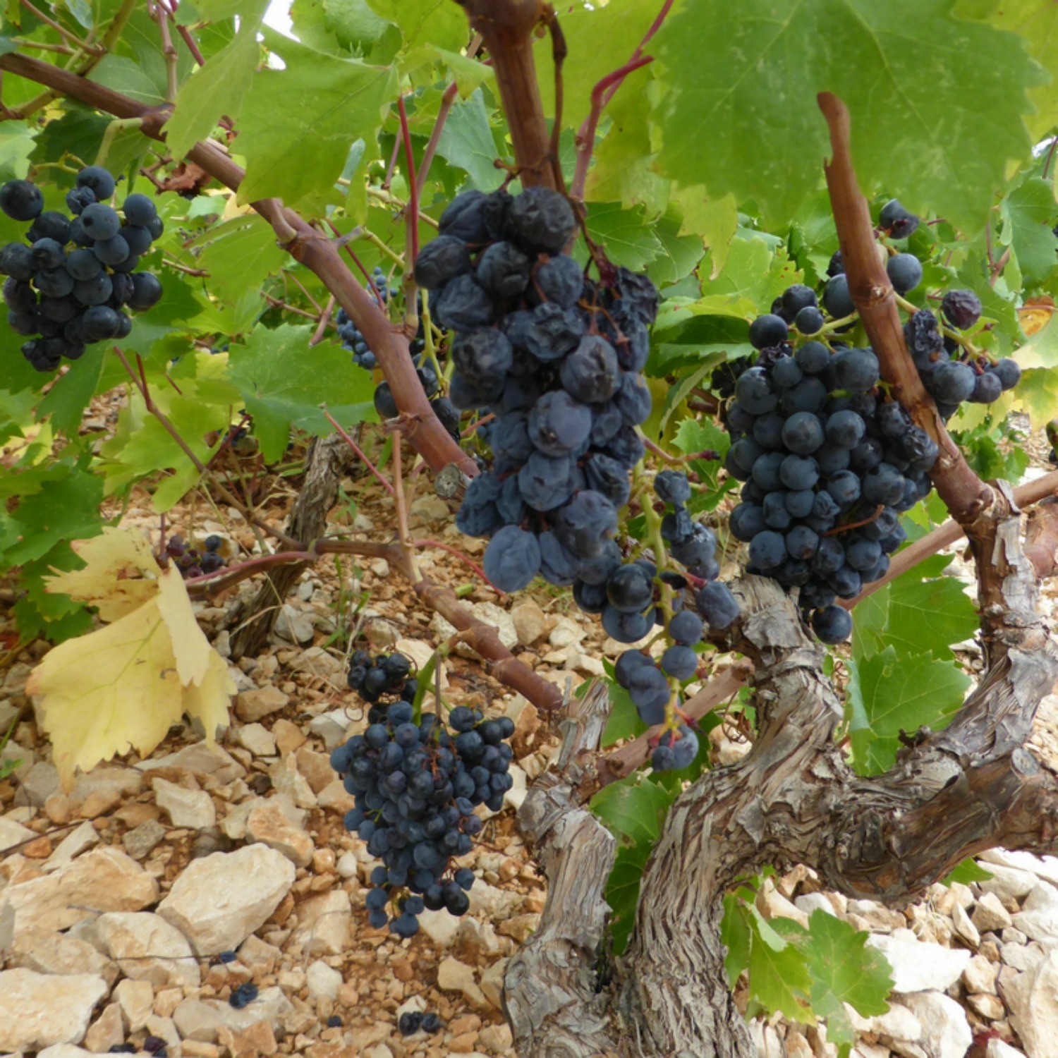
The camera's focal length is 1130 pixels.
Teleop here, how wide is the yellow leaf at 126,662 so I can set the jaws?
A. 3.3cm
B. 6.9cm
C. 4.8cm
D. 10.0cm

D

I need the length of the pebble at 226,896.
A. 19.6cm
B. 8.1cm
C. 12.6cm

B

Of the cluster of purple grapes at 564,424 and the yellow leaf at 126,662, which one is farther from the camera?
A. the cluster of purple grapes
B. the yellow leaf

B

